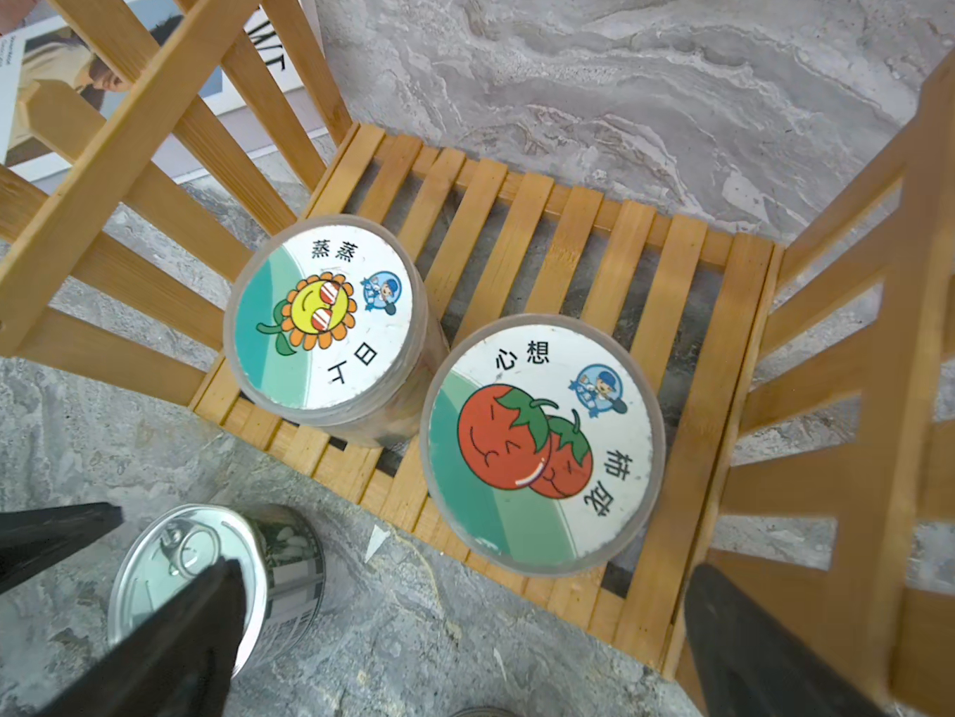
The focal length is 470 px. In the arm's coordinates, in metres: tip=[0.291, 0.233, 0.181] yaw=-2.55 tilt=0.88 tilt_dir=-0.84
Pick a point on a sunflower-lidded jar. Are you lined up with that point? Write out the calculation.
Sunflower-lidded jar: at (332, 340)
Spot straight below the gripper: (496, 568)
Gap right in the image ≈ -0.063 m
Gap up in the image ≈ 0.075 m
Image right, in the arm's axes = (cos(yaw), sin(yaw)) = (cos(-2.55), sin(-2.55)) = (-0.830, -0.558)
Image up, in the arm's axes = (-sin(yaw), cos(yaw)) = (0.558, -0.830)
Move = gap right · image right + gap up · image up = -0.063 · (-0.830, -0.558) + 0.075 · (0.558, -0.830) = (0.094, -0.027) m
Target = tip + move = (0.291, 0.233) + (0.094, -0.027) = (0.385, 0.206) m
Length of the move = √(0.094² + (-0.027)²) = 0.098 m
Lined up (within 0.02 m)? 0.098 ≥ 0.02, so no
